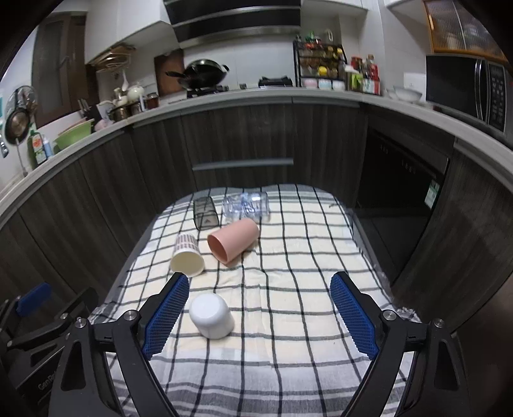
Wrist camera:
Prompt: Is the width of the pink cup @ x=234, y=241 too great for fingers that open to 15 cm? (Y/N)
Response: N

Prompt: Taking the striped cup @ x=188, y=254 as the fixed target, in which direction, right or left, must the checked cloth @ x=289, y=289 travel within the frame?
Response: left

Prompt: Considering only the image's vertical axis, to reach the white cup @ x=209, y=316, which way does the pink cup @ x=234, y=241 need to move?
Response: down

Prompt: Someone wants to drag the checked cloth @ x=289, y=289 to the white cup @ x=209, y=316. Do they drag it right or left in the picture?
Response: left

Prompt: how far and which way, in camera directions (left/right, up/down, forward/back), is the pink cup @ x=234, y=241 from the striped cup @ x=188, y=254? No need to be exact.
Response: right by 9 cm / up by 3 cm / forward by 3 cm

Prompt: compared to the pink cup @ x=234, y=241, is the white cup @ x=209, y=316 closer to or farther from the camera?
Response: closer

